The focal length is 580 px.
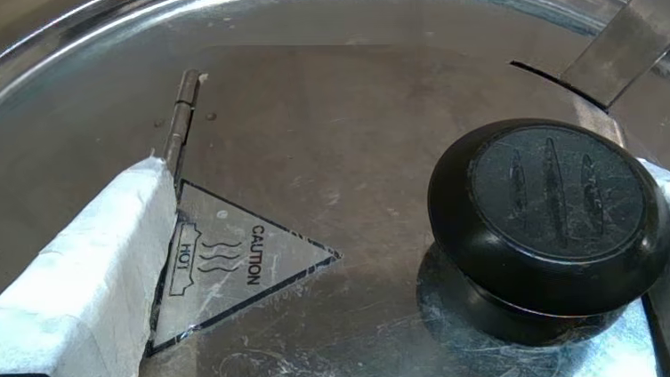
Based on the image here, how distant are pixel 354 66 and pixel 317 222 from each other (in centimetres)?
5.5

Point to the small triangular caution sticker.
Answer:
[228,260]

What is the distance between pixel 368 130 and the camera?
16.0cm

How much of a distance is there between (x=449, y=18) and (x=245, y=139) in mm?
76

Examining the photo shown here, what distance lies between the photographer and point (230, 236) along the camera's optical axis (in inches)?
5.45

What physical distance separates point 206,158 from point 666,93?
127 mm

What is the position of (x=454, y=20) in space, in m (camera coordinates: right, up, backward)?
(0.037, 0.052, -0.181)

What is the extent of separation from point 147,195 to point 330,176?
0.162ft

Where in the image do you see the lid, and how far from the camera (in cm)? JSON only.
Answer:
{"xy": [326, 109], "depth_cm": 16.4}

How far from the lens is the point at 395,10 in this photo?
18.4 centimetres

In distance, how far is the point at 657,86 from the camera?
0.524 feet

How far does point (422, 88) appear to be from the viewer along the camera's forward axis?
0.168 metres

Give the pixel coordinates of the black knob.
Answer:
(550, 207)

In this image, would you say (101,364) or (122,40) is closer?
(101,364)

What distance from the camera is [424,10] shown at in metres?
0.184

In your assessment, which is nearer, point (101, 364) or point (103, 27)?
point (101, 364)

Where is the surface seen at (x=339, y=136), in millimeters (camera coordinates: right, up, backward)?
(1, 14, -159)

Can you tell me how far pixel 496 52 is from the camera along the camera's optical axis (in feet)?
0.567

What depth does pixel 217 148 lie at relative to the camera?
15.7 centimetres
